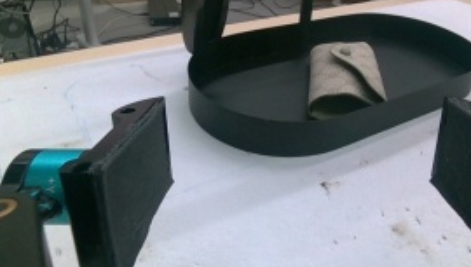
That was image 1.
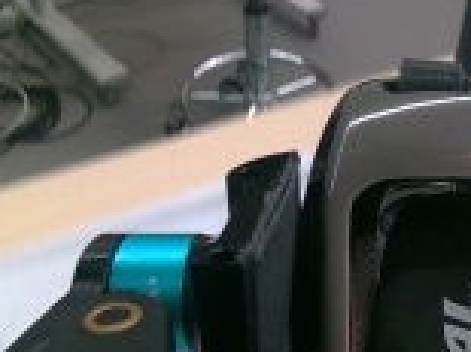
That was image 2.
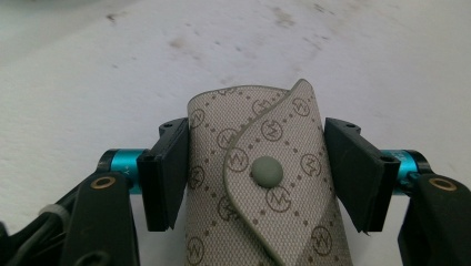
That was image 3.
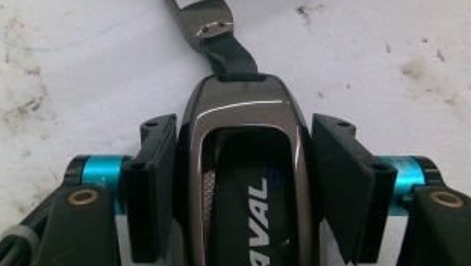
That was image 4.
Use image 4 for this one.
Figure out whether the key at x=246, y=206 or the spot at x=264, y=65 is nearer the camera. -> The key at x=246, y=206, I think.
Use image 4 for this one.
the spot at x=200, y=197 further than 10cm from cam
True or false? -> false
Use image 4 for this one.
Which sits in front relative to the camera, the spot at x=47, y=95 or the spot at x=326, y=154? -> The spot at x=326, y=154, I think.
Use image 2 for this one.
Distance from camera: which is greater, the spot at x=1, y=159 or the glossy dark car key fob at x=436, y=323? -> Looks like the spot at x=1, y=159.
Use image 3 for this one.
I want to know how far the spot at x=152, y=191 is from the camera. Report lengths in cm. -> Around 7.0cm.
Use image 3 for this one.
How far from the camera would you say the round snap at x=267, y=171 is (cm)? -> Looks like 7.5cm.
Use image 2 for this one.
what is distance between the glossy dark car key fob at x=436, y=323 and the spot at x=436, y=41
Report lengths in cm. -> They're about 181.8cm apart.
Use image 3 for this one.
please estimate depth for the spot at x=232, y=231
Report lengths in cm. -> Approximately 7.4cm.
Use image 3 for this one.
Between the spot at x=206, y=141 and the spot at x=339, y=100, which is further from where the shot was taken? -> It's the spot at x=339, y=100.
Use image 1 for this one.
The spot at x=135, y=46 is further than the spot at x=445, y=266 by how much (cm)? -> The spot at x=135, y=46 sits 23.5cm further back.
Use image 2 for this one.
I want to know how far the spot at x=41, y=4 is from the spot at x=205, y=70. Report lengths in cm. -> Just about 52.8cm.
